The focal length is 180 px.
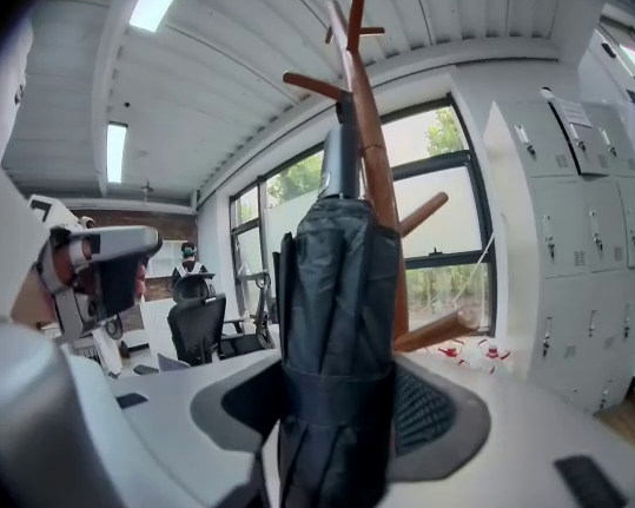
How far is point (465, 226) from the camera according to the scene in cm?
114.1

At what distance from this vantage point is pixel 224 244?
3.040 metres

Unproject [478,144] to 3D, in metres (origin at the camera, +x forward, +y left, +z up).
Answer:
(0.886, -1.161, 0.846)

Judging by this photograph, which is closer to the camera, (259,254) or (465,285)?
(465,285)

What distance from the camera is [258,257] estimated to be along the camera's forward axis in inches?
108.74

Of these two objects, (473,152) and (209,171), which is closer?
(473,152)

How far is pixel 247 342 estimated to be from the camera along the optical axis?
4.766 ft

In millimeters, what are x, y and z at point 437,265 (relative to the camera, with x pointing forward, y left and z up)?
(1284, -1003, -92)

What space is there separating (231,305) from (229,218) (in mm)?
1573

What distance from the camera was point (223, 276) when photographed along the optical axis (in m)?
2.949

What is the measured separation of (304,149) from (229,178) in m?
1.419

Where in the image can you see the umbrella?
[337, 349]

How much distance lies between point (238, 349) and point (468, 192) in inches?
91.78

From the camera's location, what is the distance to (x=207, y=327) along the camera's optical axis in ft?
3.414

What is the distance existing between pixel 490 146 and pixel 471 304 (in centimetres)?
124.6

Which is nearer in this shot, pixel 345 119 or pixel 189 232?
pixel 345 119

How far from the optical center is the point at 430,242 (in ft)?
4.338

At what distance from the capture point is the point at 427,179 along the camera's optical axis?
4.319 ft
